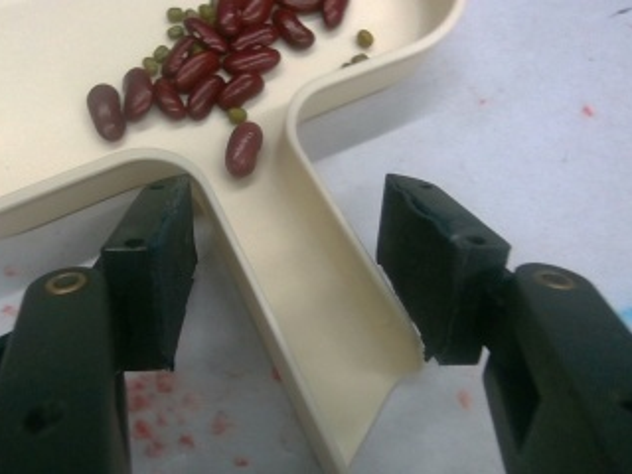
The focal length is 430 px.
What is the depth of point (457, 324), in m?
0.07
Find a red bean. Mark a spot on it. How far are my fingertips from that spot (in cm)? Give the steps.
Where the fingertips would meet: pixel (283, 218), depth: about 10.8 cm
Red bean: pixel (103, 95), depth: about 11.8 cm
Ahead = object depth - fingertip depth = 11.8 - 10.8 = 1.0 cm
Right of the fingertips: about -4.9 cm
Down from the fingertips: about -3.4 cm
Distance = sqrt(ahead^2 + right^2 + down^2) = sqrt(1.0^2 + (-4.9)^2 + (-3.4)^2) = 6.0 cm
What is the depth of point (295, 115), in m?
0.11
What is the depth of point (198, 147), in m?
0.12
